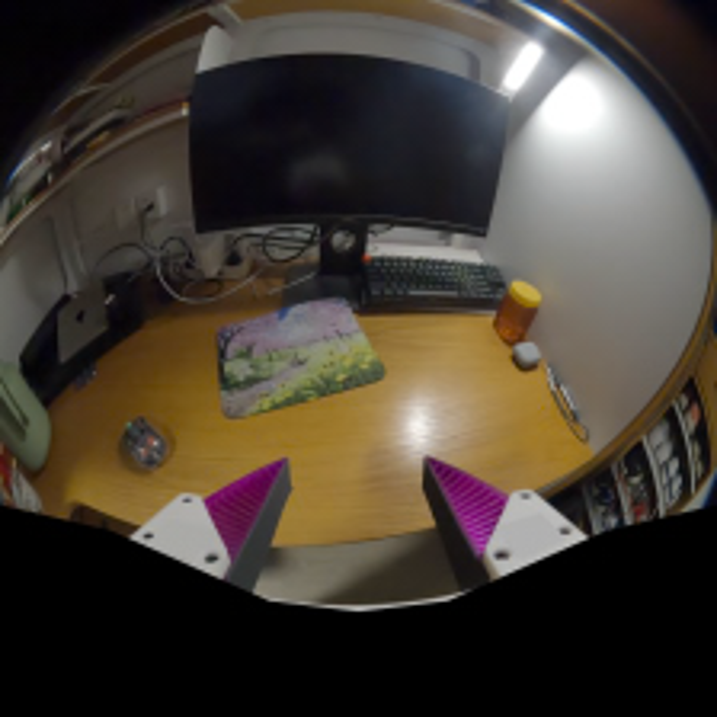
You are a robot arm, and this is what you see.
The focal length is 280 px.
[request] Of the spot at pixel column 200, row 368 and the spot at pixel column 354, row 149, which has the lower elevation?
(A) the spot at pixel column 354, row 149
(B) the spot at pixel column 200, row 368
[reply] B
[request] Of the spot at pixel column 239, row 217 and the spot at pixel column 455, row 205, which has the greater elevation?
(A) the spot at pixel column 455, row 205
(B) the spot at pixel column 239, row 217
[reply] A
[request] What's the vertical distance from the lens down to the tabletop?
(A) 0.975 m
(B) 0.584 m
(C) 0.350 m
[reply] C
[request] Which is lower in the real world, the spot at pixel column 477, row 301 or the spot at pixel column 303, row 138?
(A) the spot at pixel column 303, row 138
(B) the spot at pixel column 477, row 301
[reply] B
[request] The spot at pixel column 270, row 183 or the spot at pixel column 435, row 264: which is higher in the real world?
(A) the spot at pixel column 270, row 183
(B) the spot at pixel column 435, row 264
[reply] A
